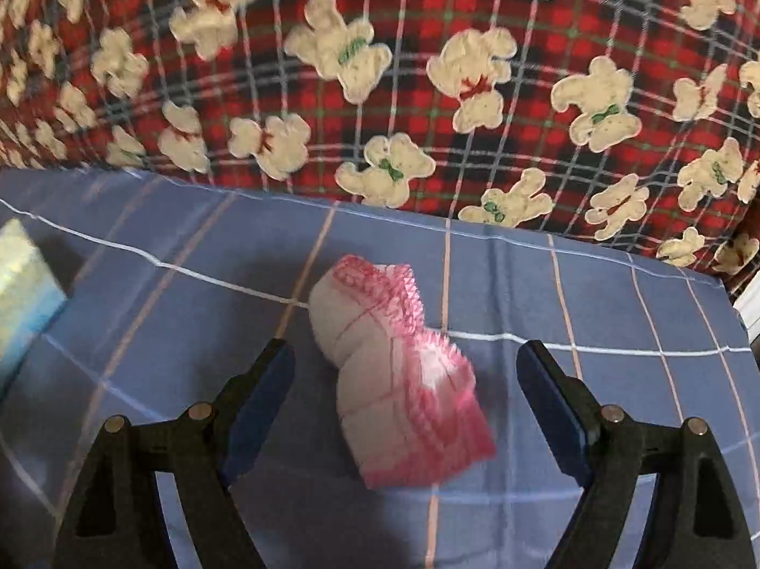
How far is the blue checked cloth at (186, 278) located from the pink-trimmed white cloth at (414, 426)?
I get 0.172 m.
How wide does the hand have to open to take the pink-trimmed white cloth at (414, 426)?
Somewhere near 0.053 m.
How far back from the lens is the pink-trimmed white cloth at (414, 426)?
Looks like 0.104 m.
